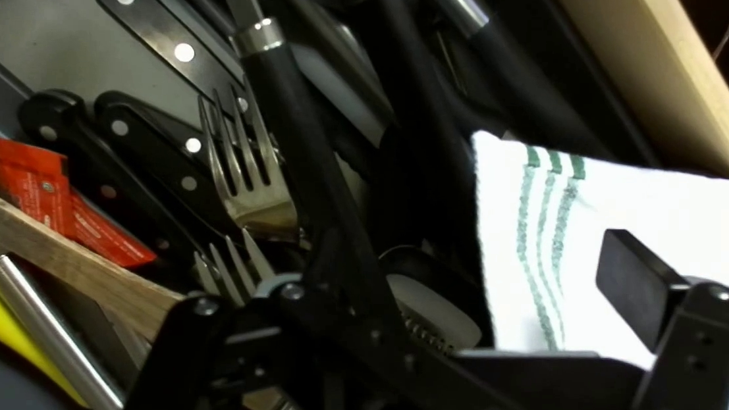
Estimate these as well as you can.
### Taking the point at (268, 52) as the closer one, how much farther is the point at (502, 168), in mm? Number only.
45

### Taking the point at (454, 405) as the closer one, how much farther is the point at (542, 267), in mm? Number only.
126

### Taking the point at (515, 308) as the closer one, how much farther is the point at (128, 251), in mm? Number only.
54

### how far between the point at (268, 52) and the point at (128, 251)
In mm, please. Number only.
131

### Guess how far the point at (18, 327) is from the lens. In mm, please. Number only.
246

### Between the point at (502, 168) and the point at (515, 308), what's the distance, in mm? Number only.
55

